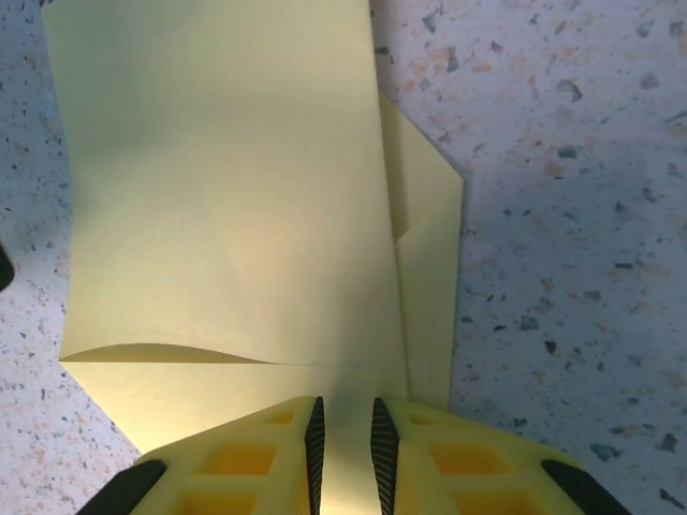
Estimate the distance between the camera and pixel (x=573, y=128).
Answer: 0.073 meters
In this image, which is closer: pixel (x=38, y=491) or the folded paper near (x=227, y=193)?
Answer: the folded paper near (x=227, y=193)
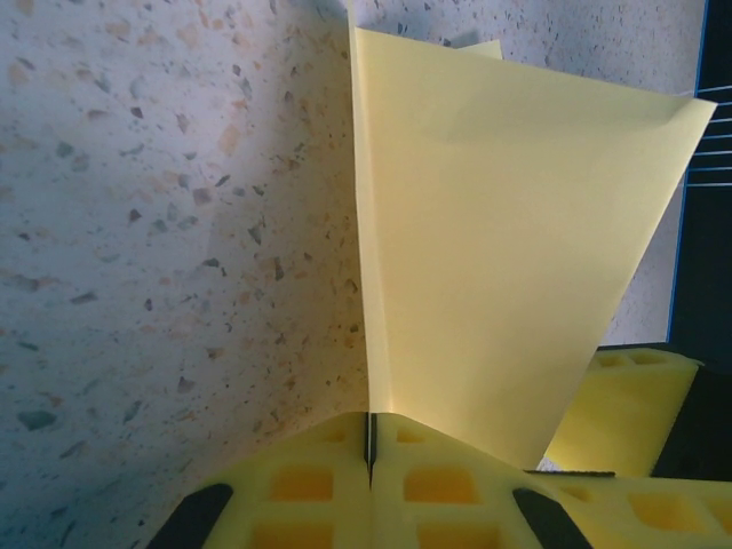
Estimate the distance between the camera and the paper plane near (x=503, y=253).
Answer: 0.112 meters
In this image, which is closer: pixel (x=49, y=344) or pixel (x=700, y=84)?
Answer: pixel (x=49, y=344)
